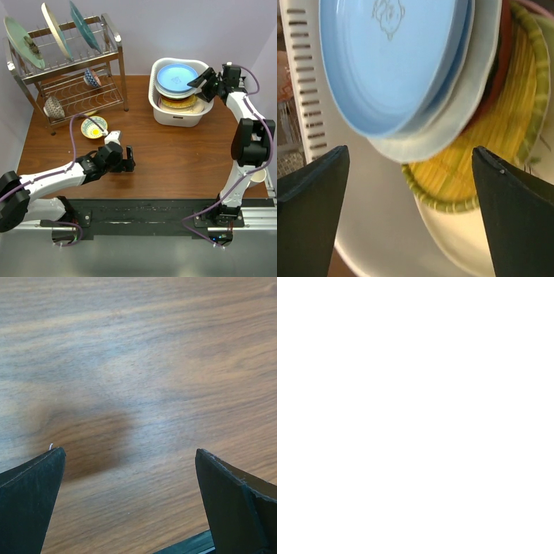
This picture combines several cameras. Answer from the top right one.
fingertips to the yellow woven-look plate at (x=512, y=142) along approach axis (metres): 0.021
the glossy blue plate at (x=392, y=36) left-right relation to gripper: left
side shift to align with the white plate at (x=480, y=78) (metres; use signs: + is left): -0.039
